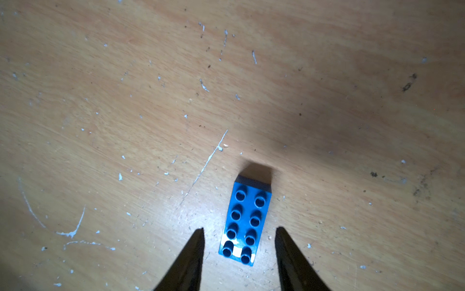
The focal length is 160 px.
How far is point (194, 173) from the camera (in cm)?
15.6
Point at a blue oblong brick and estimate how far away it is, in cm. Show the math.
Position in the image: (248, 201)
Edges: (226, 216), (263, 225)
Size in the image = sqrt((263 - 226)^2 + (225 - 216)^2) = 38 px
True size: about 3.0 cm
Distance = focal length * true size / size in the image = 160 * 3.0 / 38 = 12.6 cm
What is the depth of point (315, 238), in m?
0.14
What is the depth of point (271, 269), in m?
0.15
